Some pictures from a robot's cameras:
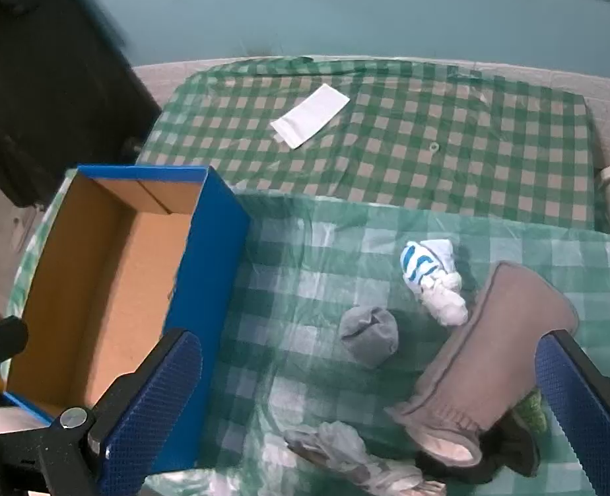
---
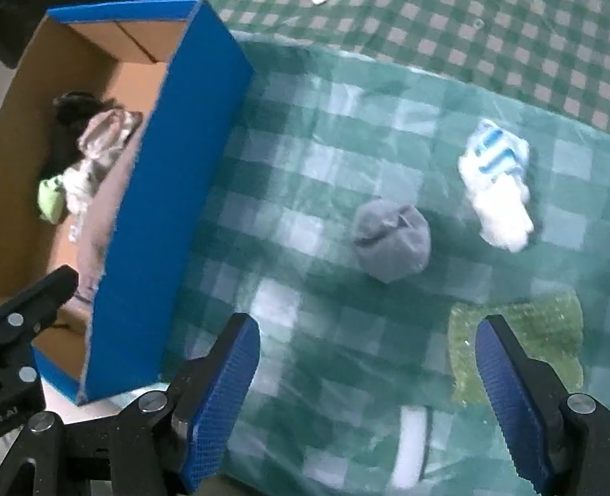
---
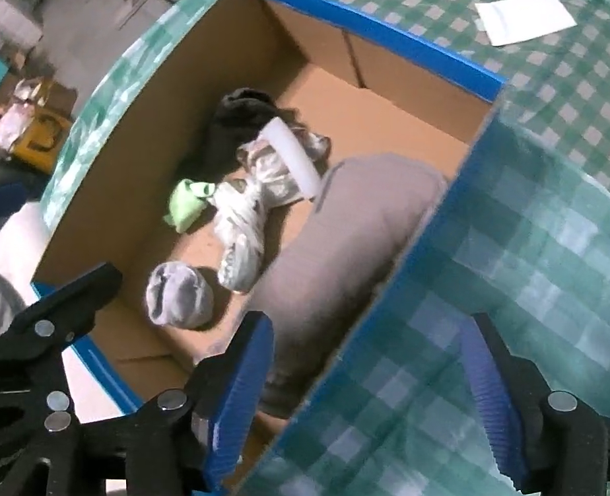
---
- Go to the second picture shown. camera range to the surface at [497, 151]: 9.9 inches
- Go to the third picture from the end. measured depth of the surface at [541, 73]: 31.3 inches
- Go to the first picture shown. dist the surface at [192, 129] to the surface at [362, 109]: 19.1 inches
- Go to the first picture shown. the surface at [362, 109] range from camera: 36.7 inches
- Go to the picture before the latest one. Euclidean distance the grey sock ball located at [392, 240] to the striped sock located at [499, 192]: 3.2 inches
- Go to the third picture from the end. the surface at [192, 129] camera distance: 43.0 inches
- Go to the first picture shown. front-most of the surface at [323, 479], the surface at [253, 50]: the surface at [323, 479]
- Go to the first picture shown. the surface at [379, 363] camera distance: 14.6 inches
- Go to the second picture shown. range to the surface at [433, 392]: 11.3 inches
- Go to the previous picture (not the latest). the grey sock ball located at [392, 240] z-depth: 10.5 inches
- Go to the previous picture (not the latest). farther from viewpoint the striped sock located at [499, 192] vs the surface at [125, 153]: the surface at [125, 153]
